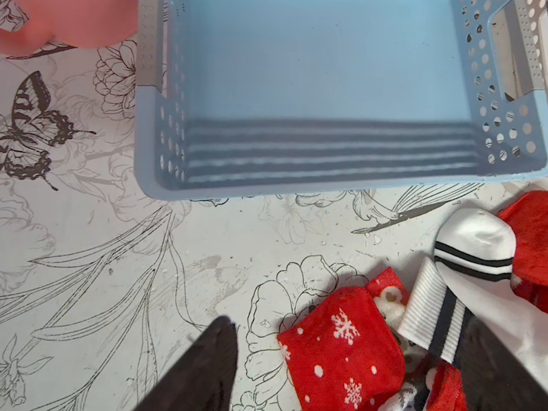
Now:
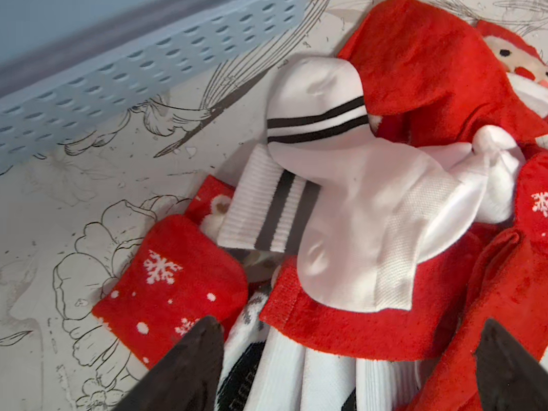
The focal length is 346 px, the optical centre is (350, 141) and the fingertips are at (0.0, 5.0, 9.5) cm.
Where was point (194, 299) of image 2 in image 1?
[362, 365]
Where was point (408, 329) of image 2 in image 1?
out of view
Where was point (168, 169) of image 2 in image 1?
[357, 246]
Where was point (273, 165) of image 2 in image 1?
[440, 282]
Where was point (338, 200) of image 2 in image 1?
[511, 344]
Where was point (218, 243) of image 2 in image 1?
[398, 330]
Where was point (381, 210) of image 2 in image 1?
out of view
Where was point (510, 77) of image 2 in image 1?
out of view
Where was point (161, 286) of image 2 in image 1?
[342, 343]
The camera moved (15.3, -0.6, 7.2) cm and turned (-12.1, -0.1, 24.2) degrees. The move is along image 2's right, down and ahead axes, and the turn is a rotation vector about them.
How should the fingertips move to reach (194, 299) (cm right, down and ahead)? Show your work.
Same point in image 1: (362, 365)
Lens distortion: small
Corrected for the turn = (362, 365) rotated by (12.1, 0.1, -24.2) degrees = (429, 253)
Parallax in x = 429 − 194 = 235 px
Pixels from centre = 429 − 350 = 79 px
Depth = (focal length × move right − pixels from centre × move ahead) / parallax = (346 × 15.3 − 79 × 7.2) / 235 = (5293.8 − 568.8) / 235 = 4725 / 235 = 20.1 cm
Right of the camera ≈ -9.1 cm
Down from the camera ≈ 8.6 cm
Offset = (right, down, depth) − fingertips = (-9.1, 8.6, 20.1) − (0.0, 5.0, 9.5) = (-9.1, 3.6, 10.6) cm
Would closing now pinch that exact spot? no
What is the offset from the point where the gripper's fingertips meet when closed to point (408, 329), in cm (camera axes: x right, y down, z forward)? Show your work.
Same point in image 1: out of view, so can't triangulate
Estimated depth ≈ 19.3 cm
Right of the camera ≈ 3.2 cm
Down from the camera ≈ 9.8 cm
Offset = (right, down, depth) − fingertips = (3.2, 9.8, 19.3) − (0.0, 5.0, 9.5) = (3.2, 4.8, 9.8) cm
Would closing now pinch that exact spot? no
